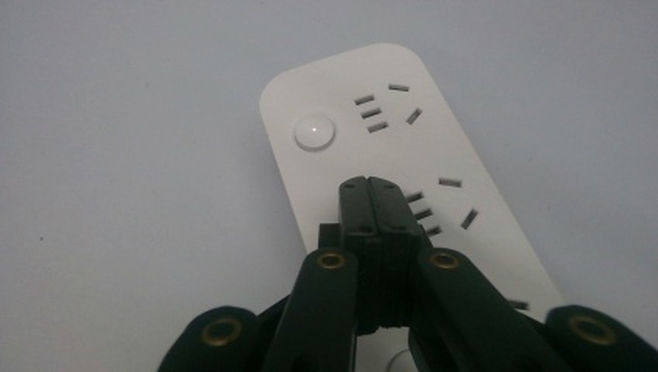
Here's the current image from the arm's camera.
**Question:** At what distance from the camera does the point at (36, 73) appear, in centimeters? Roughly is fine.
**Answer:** 18 centimeters

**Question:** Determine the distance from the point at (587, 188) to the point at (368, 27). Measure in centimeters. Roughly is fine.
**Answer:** 14 centimeters

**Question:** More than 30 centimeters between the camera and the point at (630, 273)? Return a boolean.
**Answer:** false

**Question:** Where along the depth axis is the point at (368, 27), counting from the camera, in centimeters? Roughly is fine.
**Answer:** 19 centimeters

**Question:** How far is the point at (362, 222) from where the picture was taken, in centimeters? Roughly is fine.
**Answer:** 8 centimeters

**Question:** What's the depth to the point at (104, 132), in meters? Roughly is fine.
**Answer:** 0.17 meters

